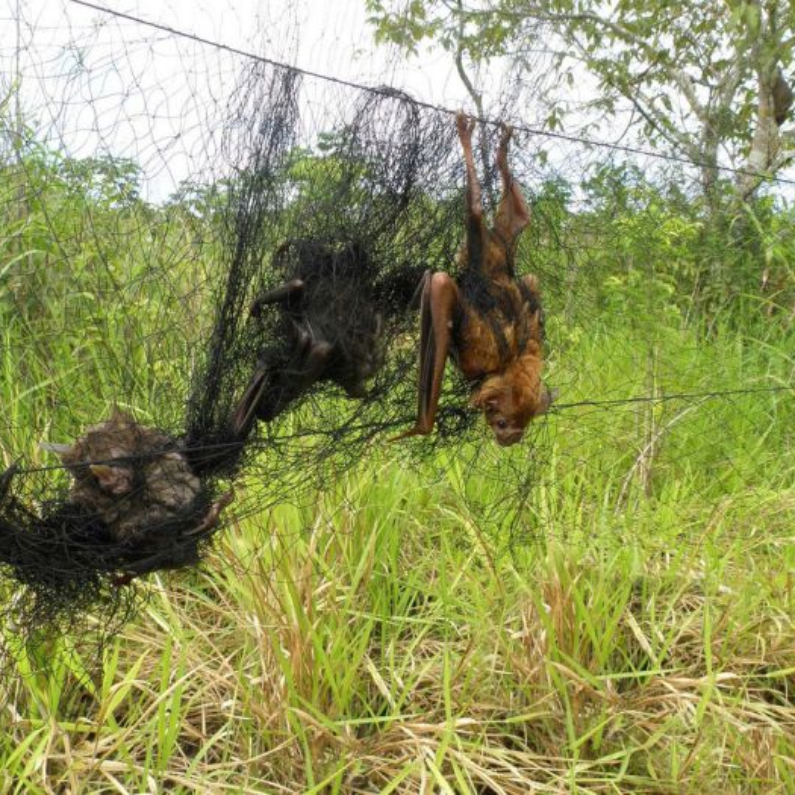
Q: Give me the width of the orange-brown bat located at 485,314, please. In millimeters, please. Roughly is fine. Leave out the unit.
A: 63
Q: The length of the orange-brown bat located at 485,314 is what? In millimeters, please. Roughly is fine. Leave out the unit.
A: 165
Q: depth from camera for the orange-brown bat located at 485,314
In millimeters, please. Roughly is fine. Leave out the unit.
A: 582
